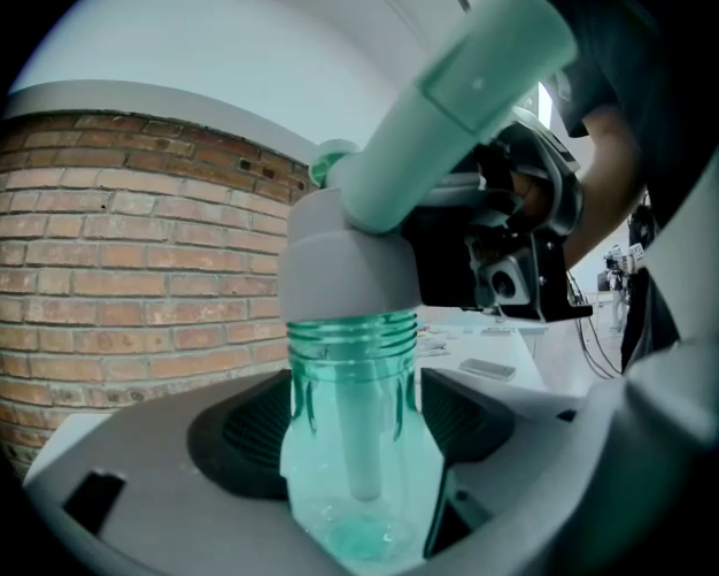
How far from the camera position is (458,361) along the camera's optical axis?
503 millimetres

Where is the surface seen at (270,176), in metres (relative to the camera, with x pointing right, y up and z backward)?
(-0.277, 0.348, -0.450)

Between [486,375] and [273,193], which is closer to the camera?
[486,375]

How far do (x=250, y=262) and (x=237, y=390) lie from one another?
44.0 centimetres

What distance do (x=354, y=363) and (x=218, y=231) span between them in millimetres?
479

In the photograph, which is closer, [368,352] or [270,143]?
[368,352]

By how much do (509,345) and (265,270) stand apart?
908 millimetres

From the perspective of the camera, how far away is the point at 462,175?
6.6cm

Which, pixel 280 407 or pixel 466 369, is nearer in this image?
pixel 280 407

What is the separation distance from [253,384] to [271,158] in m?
0.650

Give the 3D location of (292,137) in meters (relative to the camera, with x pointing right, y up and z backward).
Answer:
(-0.185, 0.418, -0.372)

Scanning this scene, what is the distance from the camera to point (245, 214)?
1.306 ft

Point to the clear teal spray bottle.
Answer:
[356, 396]

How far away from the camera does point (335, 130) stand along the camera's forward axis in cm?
47.5

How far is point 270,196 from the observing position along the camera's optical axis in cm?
45.2

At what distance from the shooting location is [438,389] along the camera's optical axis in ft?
0.223

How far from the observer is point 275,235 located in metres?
0.464

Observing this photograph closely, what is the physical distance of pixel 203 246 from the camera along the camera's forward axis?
321 mm
